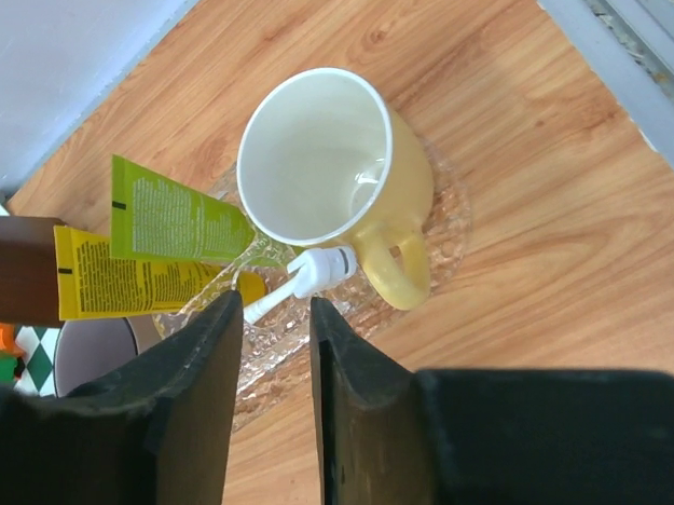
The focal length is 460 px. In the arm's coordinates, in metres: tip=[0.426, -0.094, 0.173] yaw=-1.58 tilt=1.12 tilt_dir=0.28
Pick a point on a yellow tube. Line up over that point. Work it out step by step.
Yellow tube: pixel (132, 282)
Where the gripper would land: (419, 310)
Gap right in the image ≈ -0.111 m
Gap up in the image ≈ 0.014 m
Image right, in the arm's axes = (cos(yaw), sin(yaw)) = (cos(-1.58), sin(-1.58)) = (-0.009, -1.000)
Image up, in the arm's axes = (-sin(yaw), cos(yaw)) = (1.000, -0.009)
Move = gap right × image right + gap up × image up = -0.111 × (-0.009, -1.000) + 0.014 × (1.000, -0.009) = (0.015, 0.111) m
Goal = tip + move = (0.426, -0.094) + (0.015, 0.111) = (0.441, 0.017) m
Distance to move = √(0.015² + 0.111²) = 0.112 m
Lined up before the move (within 0.02 m)? 0.112 ≥ 0.02, so no
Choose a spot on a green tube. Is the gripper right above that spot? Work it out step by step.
Green tube: pixel (175, 222)
Where the gripper would land: (419, 310)
Gap right in the image ≈ -0.076 m
Gap up in the image ≈ 0.040 m
Image right, in the arm's axes = (cos(yaw), sin(yaw)) = (cos(-1.58), sin(-1.58)) = (-0.009, -1.000)
Image up, in the arm's axes = (-sin(yaw), cos(yaw)) = (1.000, -0.009)
Move = gap right × image right + gap up × image up = -0.076 × (-0.009, -1.000) + 0.040 × (1.000, -0.009) = (0.041, 0.076) m
Goal = tip + move = (0.426, -0.094) + (0.041, 0.076) = (0.467, -0.018) m
Distance to move = √(0.041² + 0.076²) = 0.086 m
Lined up (within 0.02 m)? 0.086 ≥ 0.02, so no
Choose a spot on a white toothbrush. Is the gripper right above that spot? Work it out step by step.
White toothbrush: pixel (306, 273)
Where the gripper would land: (419, 310)
Gap right in the image ≈ -0.012 m
Gap up in the image ≈ 0.014 m
Image right, in the arm's axes = (cos(yaw), sin(yaw)) = (cos(-1.58), sin(-1.58)) = (-0.009, -1.000)
Image up, in the arm's axes = (-sin(yaw), cos(yaw)) = (1.000, -0.009)
Move = gap right × image right + gap up × image up = -0.012 × (-0.009, -1.000) + 0.014 × (1.000, -0.009) = (0.014, 0.012) m
Goal = tip + move = (0.426, -0.094) + (0.014, 0.012) = (0.440, -0.082) m
Distance to move = √(0.014² + 0.012²) = 0.018 m
Lined up (within 0.02 m)? 0.018 < 0.02, so yes
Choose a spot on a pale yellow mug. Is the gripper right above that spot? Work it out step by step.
Pale yellow mug: pixel (331, 173)
Where the gripper would land: (419, 310)
Gap right in the image ≈ -0.039 m
Gap up in the image ≈ 0.083 m
Image right, in the arm's axes = (cos(yaw), sin(yaw)) = (cos(-1.58), sin(-1.58)) = (-0.009, -1.000)
Image up, in the arm's axes = (-sin(yaw), cos(yaw)) = (1.000, -0.009)
Move = gap right × image right + gap up × image up = -0.039 × (-0.009, -1.000) + 0.083 × (1.000, -0.009) = (0.083, 0.038) m
Goal = tip + move = (0.426, -0.094) + (0.083, 0.038) = (0.509, -0.056) m
Distance to move = √(0.083² + 0.038²) = 0.091 m
Lined up (within 0.02 m)? 0.091 ≥ 0.02, so no
